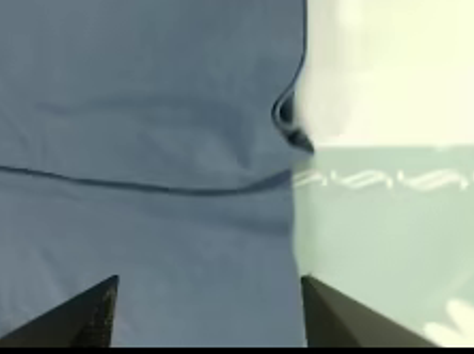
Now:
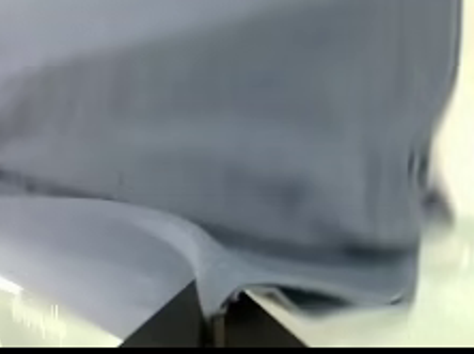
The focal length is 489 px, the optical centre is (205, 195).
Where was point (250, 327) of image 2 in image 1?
on the gripper
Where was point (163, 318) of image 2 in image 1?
on the gripper
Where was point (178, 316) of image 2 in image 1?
on the gripper
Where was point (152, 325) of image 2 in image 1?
on the gripper
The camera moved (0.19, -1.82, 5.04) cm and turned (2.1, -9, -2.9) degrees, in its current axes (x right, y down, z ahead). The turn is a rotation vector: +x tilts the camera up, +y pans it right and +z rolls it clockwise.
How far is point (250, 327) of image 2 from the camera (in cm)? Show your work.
Same point in image 1: it moves with the camera, so can't triangulate
Estimated depth ~ 14.3 cm
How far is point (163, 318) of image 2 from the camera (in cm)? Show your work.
Same point in image 1: it moves with the camera, so can't triangulate
Estimated depth ~ 15.2 cm
